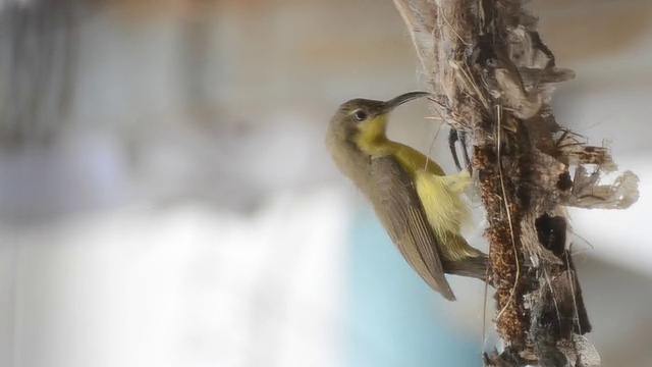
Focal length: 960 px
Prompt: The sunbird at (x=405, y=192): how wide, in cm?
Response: 3.4 cm

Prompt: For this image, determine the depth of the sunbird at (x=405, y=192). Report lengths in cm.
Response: 33.3 cm

